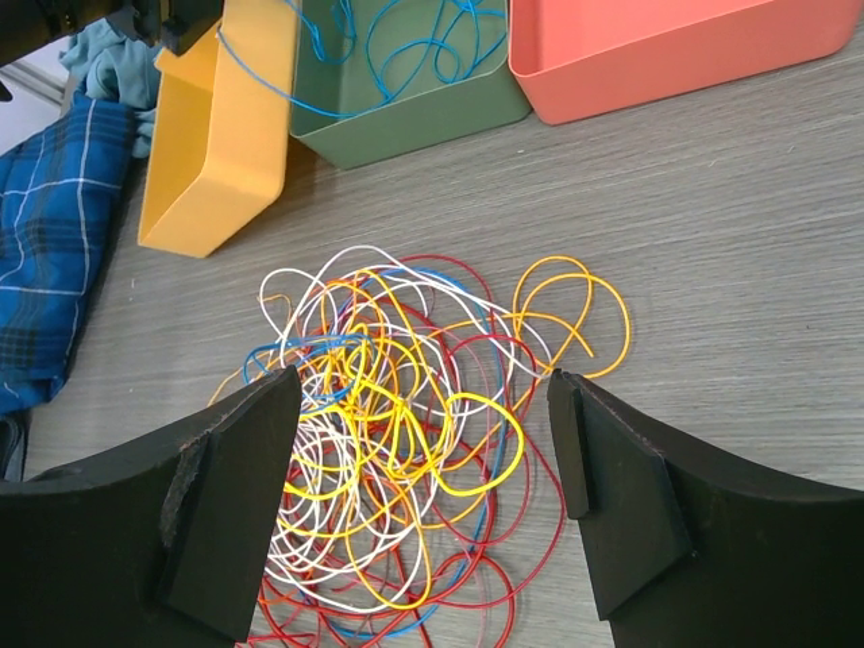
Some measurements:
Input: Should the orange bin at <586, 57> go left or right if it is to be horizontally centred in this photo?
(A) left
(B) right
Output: A
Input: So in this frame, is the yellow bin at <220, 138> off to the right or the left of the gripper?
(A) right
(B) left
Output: B
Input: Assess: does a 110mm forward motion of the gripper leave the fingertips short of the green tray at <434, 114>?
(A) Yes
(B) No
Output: A
